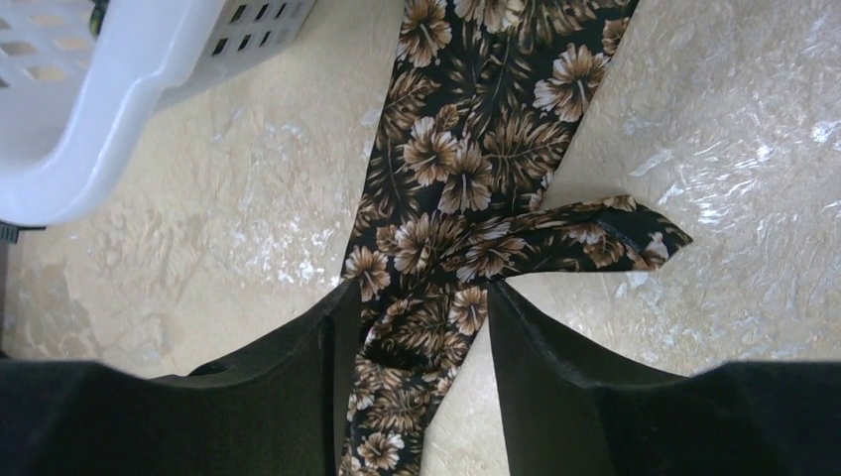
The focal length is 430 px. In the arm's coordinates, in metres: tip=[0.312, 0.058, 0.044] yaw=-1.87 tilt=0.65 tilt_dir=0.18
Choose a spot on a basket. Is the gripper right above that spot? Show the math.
Basket: at (85, 86)
Where the gripper would land: (446, 263)
Offset right in the picture ≈ -0.039 m
Offset up in the picture ≈ 0.065 m
Picture right, in the arm's axes = (cos(yaw), sin(yaw)) = (cos(-1.87), sin(-1.87)) = (-0.295, -0.956)
Picture up, in the arm's axes = (-sin(yaw), cos(yaw)) = (0.956, -0.295)
Move = offset right × picture right + offset up × picture up = -0.039 × (-0.295, -0.956) + 0.065 × (0.956, -0.295) = (0.074, 0.018) m
Goal = tip + move = (0.312, 0.058) + (0.074, 0.018) = (0.386, 0.076) m
Length of the move = √(0.074² + 0.018²) = 0.076 m
Lined up (within 0.02 m)? 0.076 ≥ 0.02, so no
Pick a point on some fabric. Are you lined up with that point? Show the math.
Fabric: at (500, 64)
Where the gripper would land: (446, 263)
Offset right in the picture ≈ 0.017 m
Offset up in the picture ≈ 0.073 m
Picture right, in the arm's axes = (cos(yaw), sin(yaw)) = (cos(-1.87), sin(-1.87)) = (-0.295, -0.956)
Picture up, in the arm's axes = (-sin(yaw), cos(yaw)) = (0.956, -0.295)
Move = offset right × picture right + offset up × picture up = 0.017 × (-0.295, -0.956) + 0.073 × (0.956, -0.295) = (0.065, -0.038) m
Goal = tip + move = (0.312, 0.058) + (0.065, -0.038) = (0.377, 0.020) m
Length of the move = √(0.065² + (-0.038)²) = 0.075 m
Lined up (within 0.02 m)? 0.075 ≥ 0.02, so no
